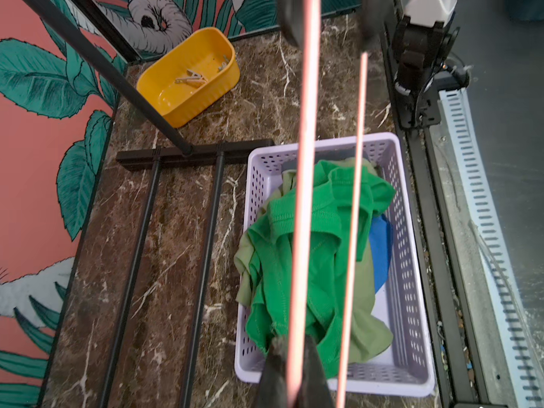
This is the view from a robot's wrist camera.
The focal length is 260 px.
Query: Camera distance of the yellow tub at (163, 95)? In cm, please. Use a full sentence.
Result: The camera is separated from the yellow tub at (163, 95) by 70.1 centimetres.
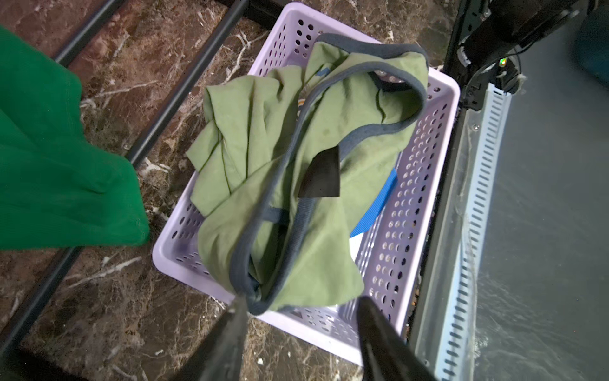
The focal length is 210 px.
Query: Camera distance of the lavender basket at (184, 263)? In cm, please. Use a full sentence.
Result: The camera is separated from the lavender basket at (184, 263) by 21.1 centimetres.
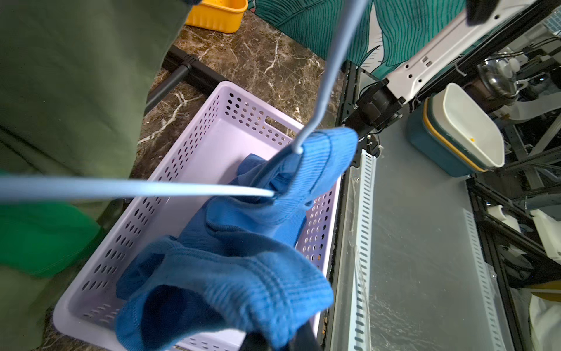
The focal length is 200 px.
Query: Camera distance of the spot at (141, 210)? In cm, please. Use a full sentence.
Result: The camera is separated from the spot at (141, 210) by 23.8 centimetres.
